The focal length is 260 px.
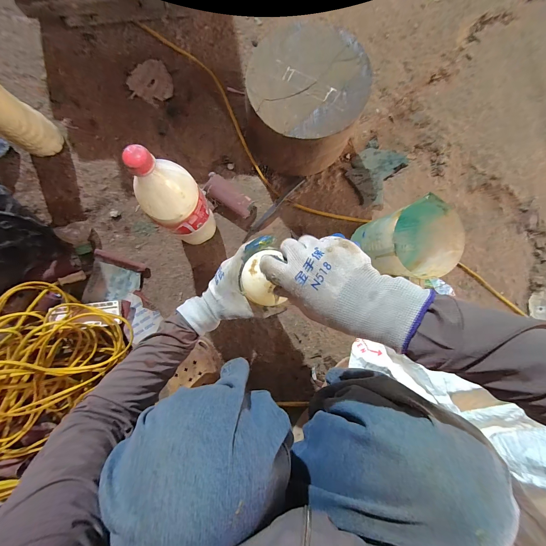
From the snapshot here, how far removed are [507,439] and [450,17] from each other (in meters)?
0.994

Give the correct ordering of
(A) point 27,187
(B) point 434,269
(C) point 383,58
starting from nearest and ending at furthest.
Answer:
1. (B) point 434,269
2. (A) point 27,187
3. (C) point 383,58

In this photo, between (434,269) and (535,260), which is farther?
(535,260)

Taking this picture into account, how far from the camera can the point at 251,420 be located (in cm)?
21.3

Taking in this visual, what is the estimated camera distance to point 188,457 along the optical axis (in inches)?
7.08

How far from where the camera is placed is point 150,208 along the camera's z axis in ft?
1.173

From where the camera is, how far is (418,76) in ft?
2.184

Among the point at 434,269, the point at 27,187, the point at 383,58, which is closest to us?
the point at 434,269

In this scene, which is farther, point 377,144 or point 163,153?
point 377,144

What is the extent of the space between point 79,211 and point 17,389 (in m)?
0.375

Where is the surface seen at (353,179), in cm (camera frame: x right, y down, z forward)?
(19.4, -22.4, 61.5)

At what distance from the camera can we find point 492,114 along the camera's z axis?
671 mm

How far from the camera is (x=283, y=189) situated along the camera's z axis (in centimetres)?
60.7

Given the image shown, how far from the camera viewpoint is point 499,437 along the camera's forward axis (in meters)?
0.397

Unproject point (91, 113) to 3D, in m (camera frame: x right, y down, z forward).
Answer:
(-0.395, -0.347, 0.557)

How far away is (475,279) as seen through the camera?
662mm

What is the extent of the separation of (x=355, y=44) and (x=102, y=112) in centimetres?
54.1

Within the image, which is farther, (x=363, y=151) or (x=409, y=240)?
(x=363, y=151)

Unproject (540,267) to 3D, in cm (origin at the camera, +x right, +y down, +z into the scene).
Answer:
(72.1, -1.4, 69.2)

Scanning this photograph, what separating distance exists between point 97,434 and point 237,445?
19.8cm

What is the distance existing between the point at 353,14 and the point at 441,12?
0.234 metres

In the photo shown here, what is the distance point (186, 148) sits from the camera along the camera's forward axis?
587mm

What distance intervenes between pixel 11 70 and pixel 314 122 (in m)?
0.657
